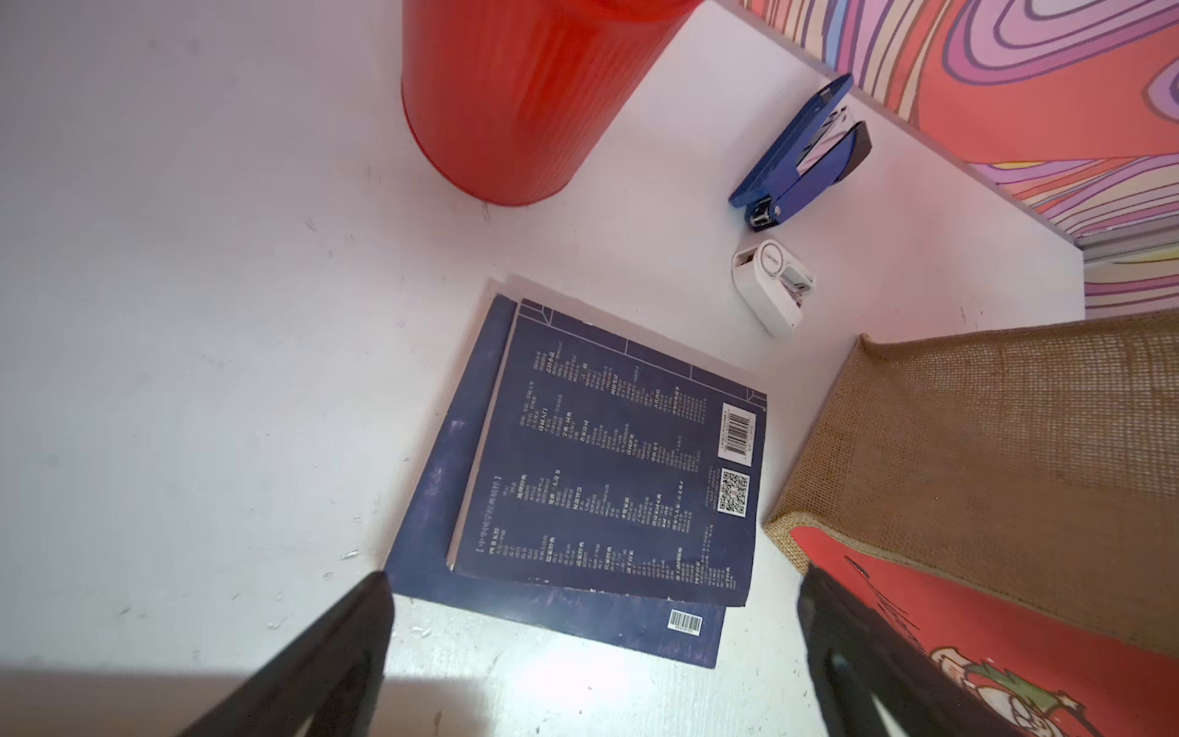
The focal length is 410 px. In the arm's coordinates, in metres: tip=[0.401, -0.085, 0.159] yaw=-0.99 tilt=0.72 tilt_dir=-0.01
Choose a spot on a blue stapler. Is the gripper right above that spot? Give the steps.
Blue stapler: pixel (803, 154)
Going straight down, the gripper lands at: (484, 497)
Error right in the image ≈ 0.235 m
Error up in the image ≈ 0.224 m
Image right, in the arm's axes = (cos(yaw), sin(yaw)) = (cos(-0.99), sin(-0.99)) = (0.549, -0.836)
Image up, in the arm's axes = (-sin(yaw), cos(yaw)) = (0.836, 0.549)
Move = error right × image right + error up × image up = 0.235 × (0.549, -0.836) + 0.224 × (0.836, 0.549) = (0.316, -0.073) m
Goal = tip + move = (0.401, -0.085) + (0.316, -0.073) = (0.717, -0.158) m
Length of the move = √(0.316² + (-0.073)²) = 0.324 m
Lined up (within 0.02 m)? 0.324 ≥ 0.02, so no
